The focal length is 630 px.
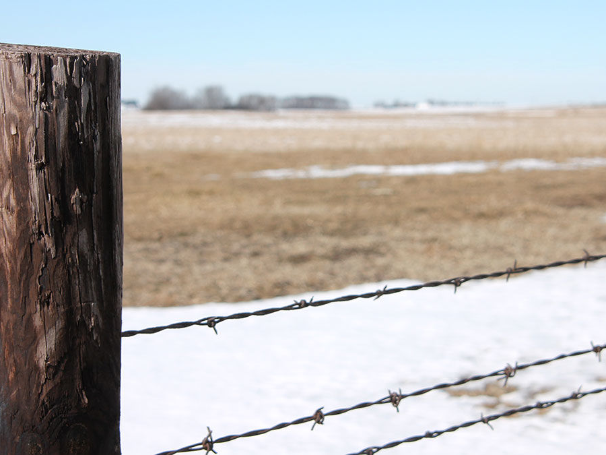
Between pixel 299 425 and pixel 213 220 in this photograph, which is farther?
pixel 213 220

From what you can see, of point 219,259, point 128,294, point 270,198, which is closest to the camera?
point 128,294

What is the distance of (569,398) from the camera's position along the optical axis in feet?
7.09

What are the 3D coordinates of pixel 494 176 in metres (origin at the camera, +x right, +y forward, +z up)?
(5.28, 17.33, 1.41)

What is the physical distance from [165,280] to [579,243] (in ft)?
19.2

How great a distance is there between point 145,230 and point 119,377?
951cm

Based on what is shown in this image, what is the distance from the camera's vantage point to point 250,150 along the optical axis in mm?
29483

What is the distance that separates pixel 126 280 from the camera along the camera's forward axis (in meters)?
7.50

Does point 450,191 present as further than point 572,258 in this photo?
Yes

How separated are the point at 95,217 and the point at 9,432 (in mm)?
446

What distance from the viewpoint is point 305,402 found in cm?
413

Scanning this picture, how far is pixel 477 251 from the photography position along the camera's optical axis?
344 inches

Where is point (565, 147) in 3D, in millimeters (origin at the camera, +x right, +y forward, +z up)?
(11830, 28300, 3615)

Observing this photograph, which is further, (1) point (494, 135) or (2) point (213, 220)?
(1) point (494, 135)

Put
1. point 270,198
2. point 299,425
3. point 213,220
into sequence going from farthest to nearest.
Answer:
point 270,198 → point 213,220 → point 299,425

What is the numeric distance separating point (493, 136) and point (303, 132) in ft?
48.8

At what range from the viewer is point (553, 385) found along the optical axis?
4284 millimetres

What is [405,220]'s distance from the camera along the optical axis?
36.2 feet

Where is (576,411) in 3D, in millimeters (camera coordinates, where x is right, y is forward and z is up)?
(1681, 3853, -1129)

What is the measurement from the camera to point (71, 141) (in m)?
1.13

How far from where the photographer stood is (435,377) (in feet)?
14.7

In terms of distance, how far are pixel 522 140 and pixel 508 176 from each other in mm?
17630

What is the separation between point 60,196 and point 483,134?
4250cm
